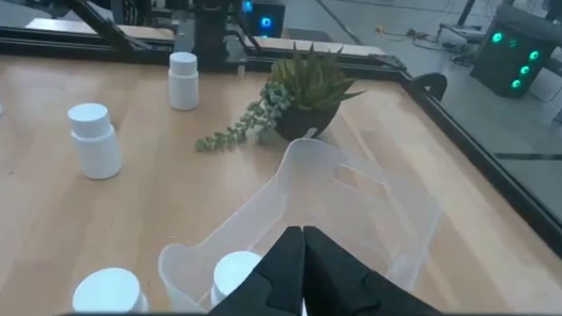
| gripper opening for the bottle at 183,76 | 3.7 centimetres |
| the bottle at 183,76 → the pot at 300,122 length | 17.0 centimetres |
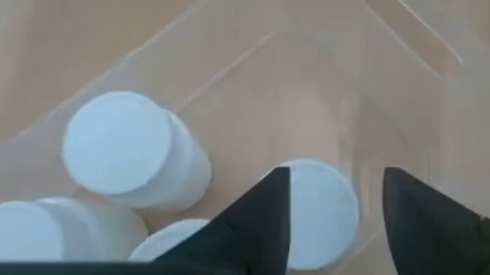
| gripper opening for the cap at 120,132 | 3.6 centimetres |
